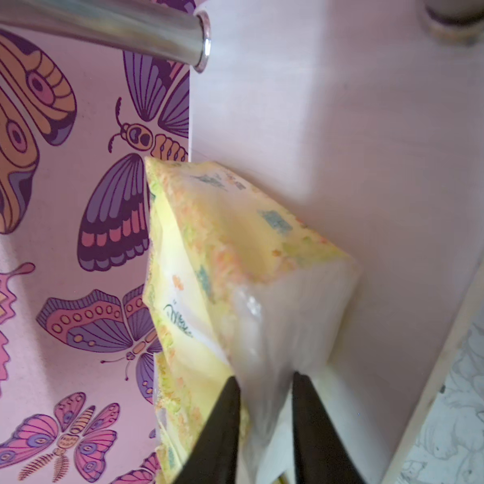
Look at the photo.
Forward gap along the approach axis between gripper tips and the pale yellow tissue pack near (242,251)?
11 mm

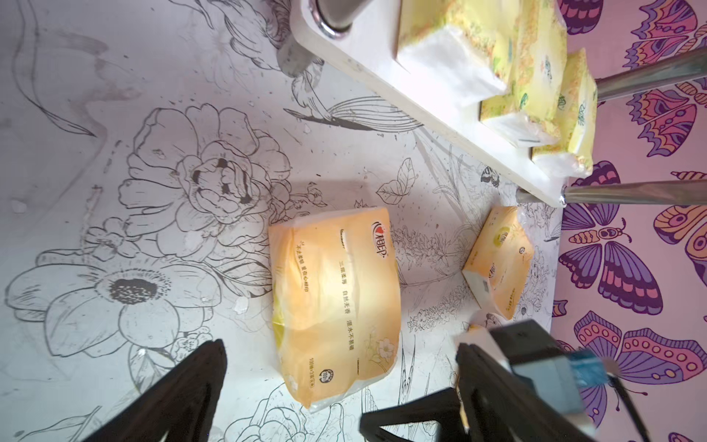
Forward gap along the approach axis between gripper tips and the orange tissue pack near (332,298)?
70 mm

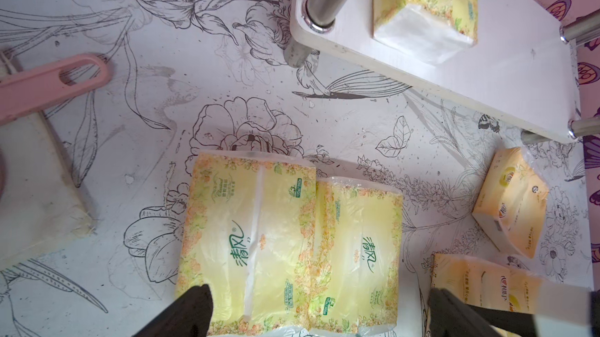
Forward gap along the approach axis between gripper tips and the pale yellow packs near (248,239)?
70 mm

